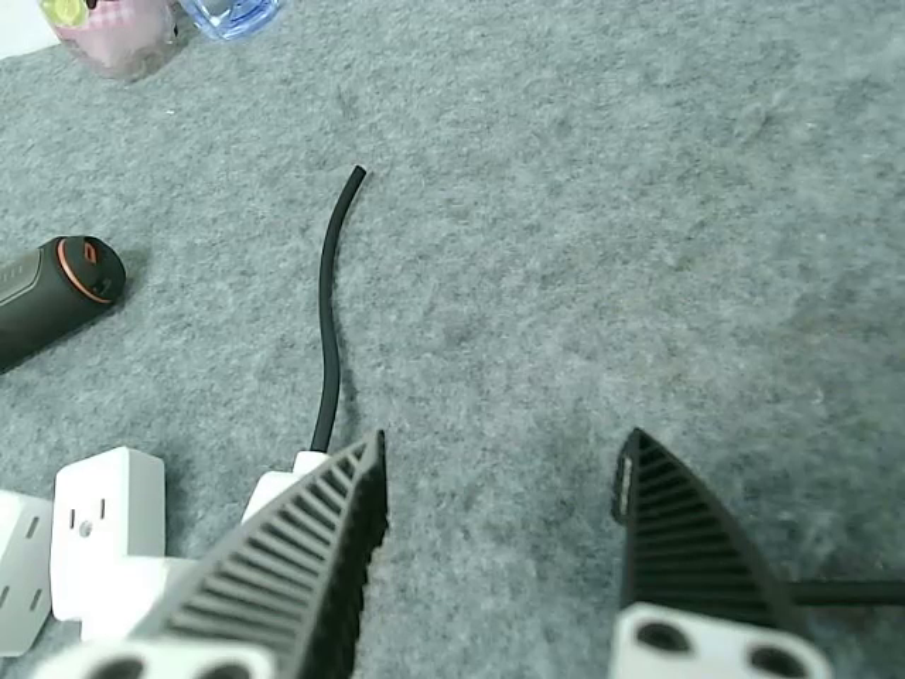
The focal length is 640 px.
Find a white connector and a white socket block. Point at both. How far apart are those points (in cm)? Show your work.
White connector: at (23, 515), depth ≈ 20.7 cm
White socket block: at (108, 498), depth ≈ 20.4 cm
Difference across the image ≈ 3.0 cm
Depth difference = 20.7 − 20.4 = 0.3 cm
Straight-line distance = √(difference across the image² + depth difference²) = √(3.0² + 0.3²) = 3.0 cm
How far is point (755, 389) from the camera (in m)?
0.171
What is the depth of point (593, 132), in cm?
23.7
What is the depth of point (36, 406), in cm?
27.1
